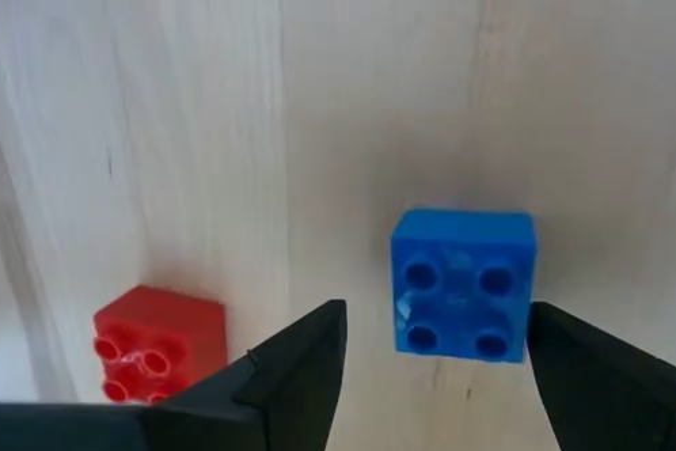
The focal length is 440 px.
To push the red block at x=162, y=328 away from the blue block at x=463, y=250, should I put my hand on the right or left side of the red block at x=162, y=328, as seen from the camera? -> right
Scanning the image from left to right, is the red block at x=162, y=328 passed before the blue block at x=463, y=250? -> yes
